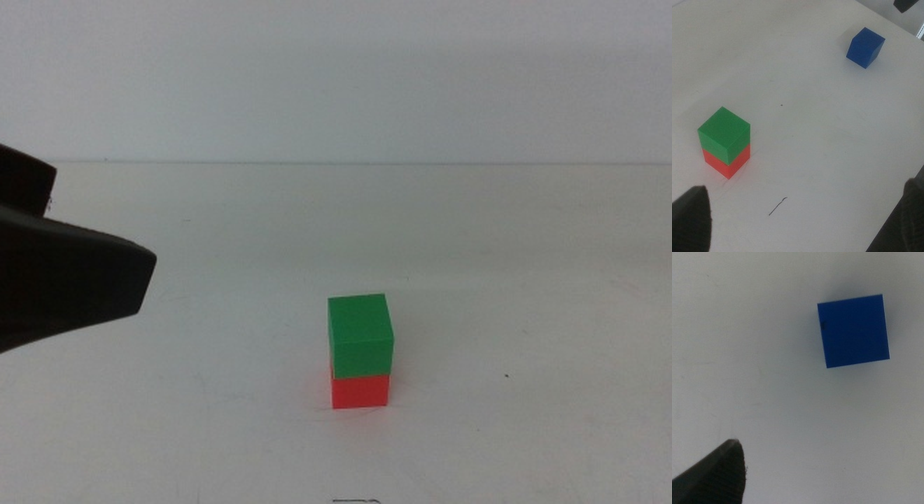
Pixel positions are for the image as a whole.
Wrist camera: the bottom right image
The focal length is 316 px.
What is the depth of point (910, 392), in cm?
29.2
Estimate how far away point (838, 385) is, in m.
0.292
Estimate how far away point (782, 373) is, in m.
0.290
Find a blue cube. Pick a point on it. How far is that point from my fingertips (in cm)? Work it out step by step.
Where the fingertips would meet: at (838, 465), depth: about 11.9 cm
Blue cube: at (853, 329), depth: about 23.4 cm
Ahead = object depth - fingertip depth = 23.4 - 11.9 = 11.5 cm
Right of the fingertips: about 1.8 cm
Down from the fingertips: about -6.9 cm
Total distance = sqrt(ahead^2 + right^2 + down^2) = sqrt(11.5^2 + 1.8^2 + (-6.9)^2) = 13.5 cm
